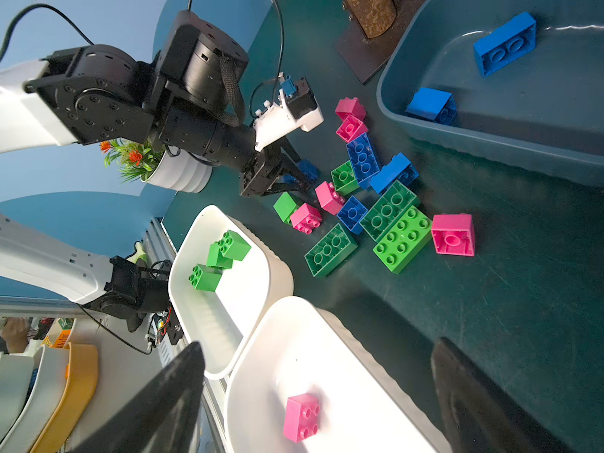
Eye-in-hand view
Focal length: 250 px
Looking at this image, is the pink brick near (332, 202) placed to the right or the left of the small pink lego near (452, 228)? left
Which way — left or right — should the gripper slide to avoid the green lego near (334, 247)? left
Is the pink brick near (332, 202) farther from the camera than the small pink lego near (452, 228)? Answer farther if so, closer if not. farther
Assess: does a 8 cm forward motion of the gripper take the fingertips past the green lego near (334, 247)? no
